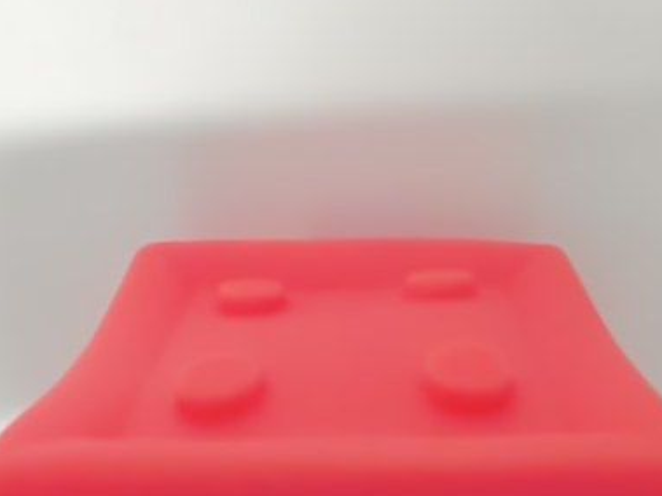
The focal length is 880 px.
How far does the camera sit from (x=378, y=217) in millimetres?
124

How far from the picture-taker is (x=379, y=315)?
93 mm

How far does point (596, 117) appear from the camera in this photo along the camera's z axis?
0.118m

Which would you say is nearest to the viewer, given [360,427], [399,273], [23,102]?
[360,427]

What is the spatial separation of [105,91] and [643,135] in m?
0.073

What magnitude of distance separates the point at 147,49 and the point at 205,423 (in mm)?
62

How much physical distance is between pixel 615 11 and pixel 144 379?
3.01 inches

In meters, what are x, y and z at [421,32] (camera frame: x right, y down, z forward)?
(0.012, -0.029, 0.116)

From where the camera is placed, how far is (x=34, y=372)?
0.135 m

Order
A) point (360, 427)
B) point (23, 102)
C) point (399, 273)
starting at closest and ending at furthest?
point (360, 427)
point (399, 273)
point (23, 102)

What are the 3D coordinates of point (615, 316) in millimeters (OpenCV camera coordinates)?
(41, 10, 127)

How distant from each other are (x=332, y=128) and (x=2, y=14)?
1.79 inches

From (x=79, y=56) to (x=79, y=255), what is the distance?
1.11 inches

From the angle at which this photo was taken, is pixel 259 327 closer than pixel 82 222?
Yes

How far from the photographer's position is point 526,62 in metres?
0.117

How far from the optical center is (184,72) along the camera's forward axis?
0.120m

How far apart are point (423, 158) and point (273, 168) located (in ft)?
0.068

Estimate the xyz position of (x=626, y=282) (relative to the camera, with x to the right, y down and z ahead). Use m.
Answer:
(0.042, 0.005, 0.125)

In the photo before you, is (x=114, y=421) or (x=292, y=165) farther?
(x=292, y=165)

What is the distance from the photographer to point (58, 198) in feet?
0.413

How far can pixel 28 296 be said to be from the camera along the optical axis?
0.131 m

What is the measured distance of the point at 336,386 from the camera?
3.10 inches

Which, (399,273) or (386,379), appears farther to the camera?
(399,273)
